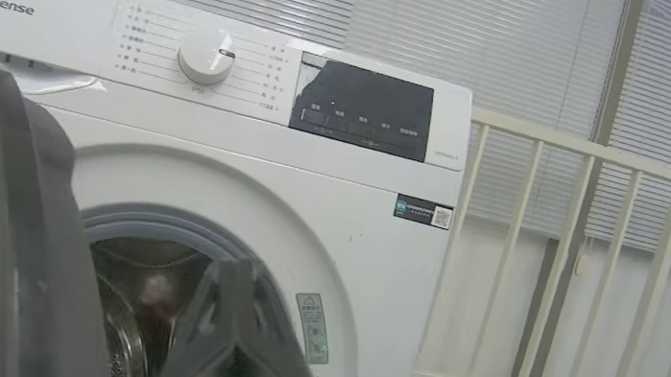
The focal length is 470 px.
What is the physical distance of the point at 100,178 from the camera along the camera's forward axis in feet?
1.312

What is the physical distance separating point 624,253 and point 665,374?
42.0cm

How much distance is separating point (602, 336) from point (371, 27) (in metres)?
1.167

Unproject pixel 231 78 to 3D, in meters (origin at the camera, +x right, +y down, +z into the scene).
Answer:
(-0.095, -0.102, 0.430)

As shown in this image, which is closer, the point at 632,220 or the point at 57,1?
the point at 57,1

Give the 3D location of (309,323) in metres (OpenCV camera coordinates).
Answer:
(-0.025, 0.138, 0.469)

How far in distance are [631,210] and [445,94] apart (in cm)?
121.8

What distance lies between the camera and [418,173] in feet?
1.596

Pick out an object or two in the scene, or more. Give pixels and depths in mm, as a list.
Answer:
- white railing [628,266]: 1575 mm

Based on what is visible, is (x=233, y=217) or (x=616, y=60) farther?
(x=616, y=60)

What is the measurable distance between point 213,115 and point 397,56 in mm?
1021

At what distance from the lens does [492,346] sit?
1.507m

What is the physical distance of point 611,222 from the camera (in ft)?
5.028

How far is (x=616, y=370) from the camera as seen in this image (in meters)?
1.536

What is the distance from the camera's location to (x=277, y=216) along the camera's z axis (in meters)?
0.457

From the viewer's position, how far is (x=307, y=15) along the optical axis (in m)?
1.294

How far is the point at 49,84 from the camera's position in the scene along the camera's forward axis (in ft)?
1.234
